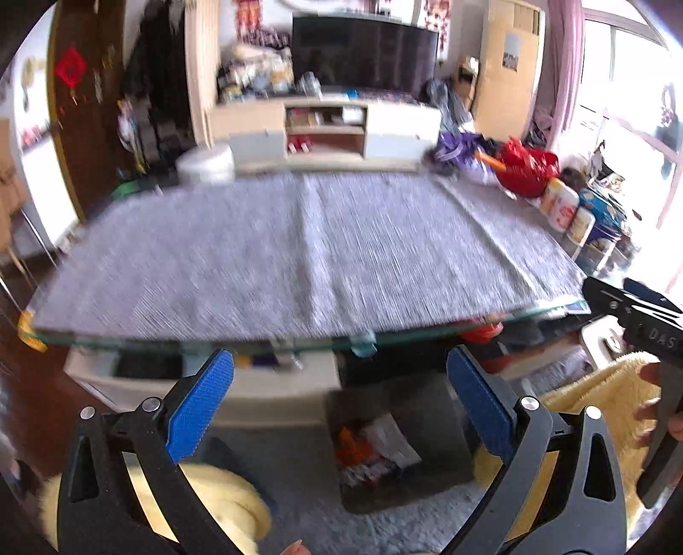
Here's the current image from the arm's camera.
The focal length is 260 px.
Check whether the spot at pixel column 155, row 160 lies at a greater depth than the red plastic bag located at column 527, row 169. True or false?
True.
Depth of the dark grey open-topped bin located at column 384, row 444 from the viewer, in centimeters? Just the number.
45
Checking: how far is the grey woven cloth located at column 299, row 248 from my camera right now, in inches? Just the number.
14
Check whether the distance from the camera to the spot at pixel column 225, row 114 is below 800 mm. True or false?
False.
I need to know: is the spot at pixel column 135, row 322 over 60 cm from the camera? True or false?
False.
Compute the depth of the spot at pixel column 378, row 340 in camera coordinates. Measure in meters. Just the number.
0.26
